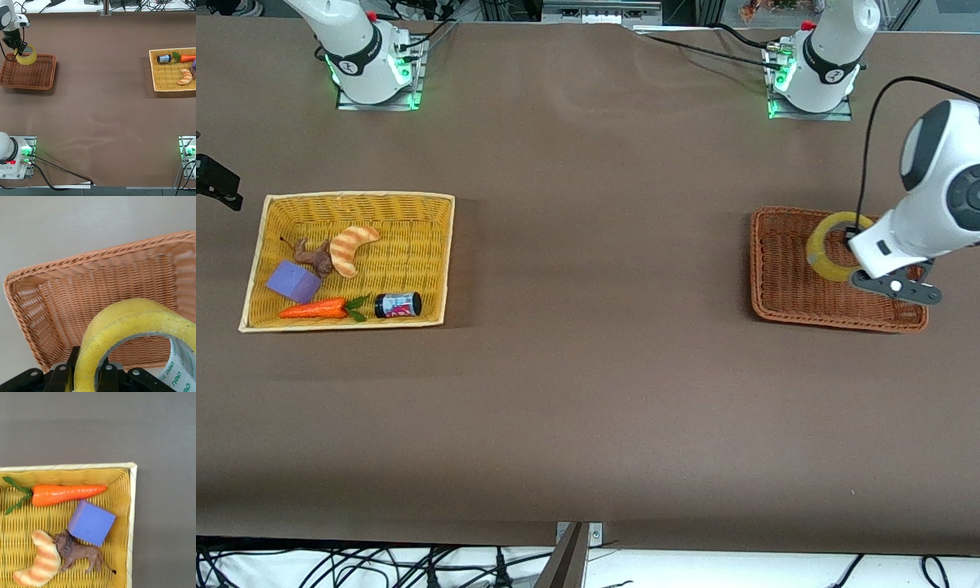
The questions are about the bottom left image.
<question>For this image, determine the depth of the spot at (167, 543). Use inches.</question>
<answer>Depth: 22.8 inches.</answer>
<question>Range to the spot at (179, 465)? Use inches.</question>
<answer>Around 22.6 inches.</answer>
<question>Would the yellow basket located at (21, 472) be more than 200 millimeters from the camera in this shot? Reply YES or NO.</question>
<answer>YES.</answer>
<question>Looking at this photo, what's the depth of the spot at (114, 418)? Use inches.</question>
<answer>Close to 21.5 inches.</answer>
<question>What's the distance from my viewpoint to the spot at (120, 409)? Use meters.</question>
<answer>0.547 meters from the camera.</answer>
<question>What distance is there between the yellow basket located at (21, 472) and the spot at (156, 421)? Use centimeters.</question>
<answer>It comes to 27.5 centimeters.</answer>
